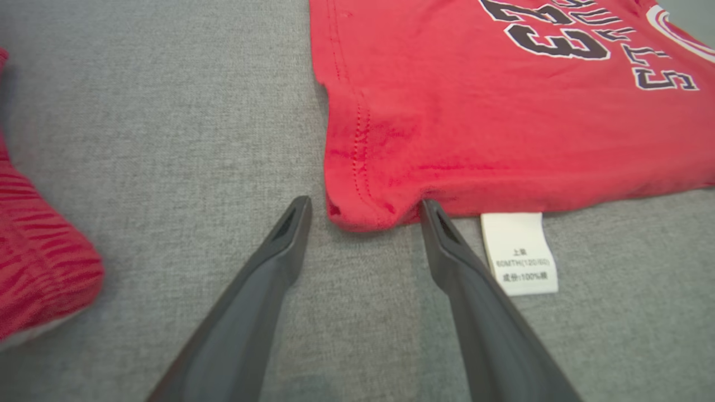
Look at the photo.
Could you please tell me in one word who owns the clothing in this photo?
Unknown
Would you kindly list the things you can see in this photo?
I can see a red shirt with lettering and a white tag, another red fabric item at the left edge, two dark gripper fingers and a grey fabric surface.
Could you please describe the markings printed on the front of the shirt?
It has black letters and the number 23, outlined in white.
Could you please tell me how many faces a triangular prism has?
A triangular prism has five faces.
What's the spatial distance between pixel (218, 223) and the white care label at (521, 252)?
112 millimetres
